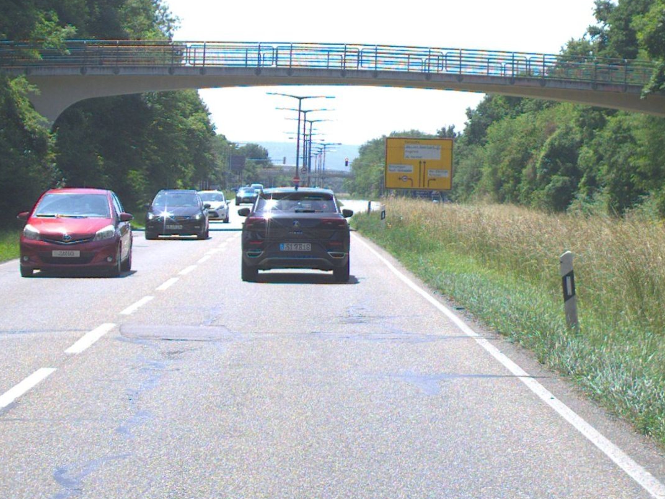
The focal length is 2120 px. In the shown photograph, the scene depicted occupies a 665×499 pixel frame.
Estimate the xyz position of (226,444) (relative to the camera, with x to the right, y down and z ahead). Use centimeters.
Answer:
(-62, 113, 1241)

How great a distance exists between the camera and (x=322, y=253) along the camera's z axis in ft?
109

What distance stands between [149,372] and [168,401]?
2.36m

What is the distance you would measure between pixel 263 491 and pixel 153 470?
3.01 ft

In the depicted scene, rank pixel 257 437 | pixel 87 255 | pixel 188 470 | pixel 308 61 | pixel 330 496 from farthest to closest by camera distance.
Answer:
pixel 308 61 → pixel 87 255 → pixel 257 437 → pixel 188 470 → pixel 330 496

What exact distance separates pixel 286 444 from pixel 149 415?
1802 mm

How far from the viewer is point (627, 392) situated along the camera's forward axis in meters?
14.8

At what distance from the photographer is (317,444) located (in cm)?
1249

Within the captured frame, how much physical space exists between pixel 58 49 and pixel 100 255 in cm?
3729

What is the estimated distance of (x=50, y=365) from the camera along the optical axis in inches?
700

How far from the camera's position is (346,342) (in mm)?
20670

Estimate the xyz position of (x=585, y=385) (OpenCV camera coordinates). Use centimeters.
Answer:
(194, 104, 1627)

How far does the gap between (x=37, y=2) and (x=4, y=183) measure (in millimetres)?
7906

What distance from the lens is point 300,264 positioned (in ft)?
110

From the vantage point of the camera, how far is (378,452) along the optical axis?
12.2 m

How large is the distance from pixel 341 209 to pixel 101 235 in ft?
16.9

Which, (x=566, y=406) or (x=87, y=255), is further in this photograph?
(x=87, y=255)

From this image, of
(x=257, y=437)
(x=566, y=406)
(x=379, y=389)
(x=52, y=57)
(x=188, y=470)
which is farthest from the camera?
(x=52, y=57)

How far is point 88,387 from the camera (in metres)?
15.9

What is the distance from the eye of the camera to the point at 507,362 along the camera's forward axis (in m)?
18.3

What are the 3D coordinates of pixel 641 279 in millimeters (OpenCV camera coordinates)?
(3418, 333, 23478)

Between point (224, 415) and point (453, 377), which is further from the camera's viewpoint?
point (453, 377)

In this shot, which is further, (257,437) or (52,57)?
(52,57)
